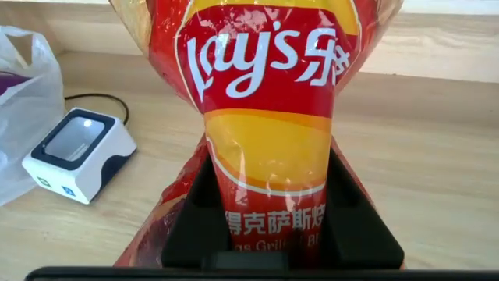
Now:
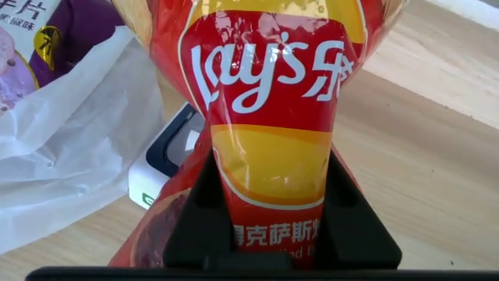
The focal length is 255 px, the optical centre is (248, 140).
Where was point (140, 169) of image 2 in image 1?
[26, 160]
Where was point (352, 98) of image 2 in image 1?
hidden
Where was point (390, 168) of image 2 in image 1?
hidden
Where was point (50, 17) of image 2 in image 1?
out of view
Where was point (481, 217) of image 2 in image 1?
[346, 146]
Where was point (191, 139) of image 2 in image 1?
[61, 138]
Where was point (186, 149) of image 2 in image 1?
[57, 144]
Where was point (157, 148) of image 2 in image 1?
[38, 147]
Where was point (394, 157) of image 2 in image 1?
hidden
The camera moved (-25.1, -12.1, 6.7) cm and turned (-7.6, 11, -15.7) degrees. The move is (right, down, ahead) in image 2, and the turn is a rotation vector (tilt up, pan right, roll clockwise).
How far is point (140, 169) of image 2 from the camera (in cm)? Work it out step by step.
In image 1: (26, 160)
Lens distortion: small
Without the rotation = (26, 160) rotated by (7.6, -11, 15.7) degrees = (-75, 44)
Disparity in x = -75 - 140 = -215 px
Pixels from centre = -75 - 248 = -323 px
Depth = (focal length * move right - pixels from centre * move ahead) / disparity = (255 * (-25.1) - (-323) * 6.7) / (-215) = (-6400.5 - (-2164.1)) / (-215) = -4236.4 / (-215) = 19.7 cm
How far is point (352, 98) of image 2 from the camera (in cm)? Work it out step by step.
In image 1: hidden, so can't triangulate
Depth by eye: about 42.1 cm
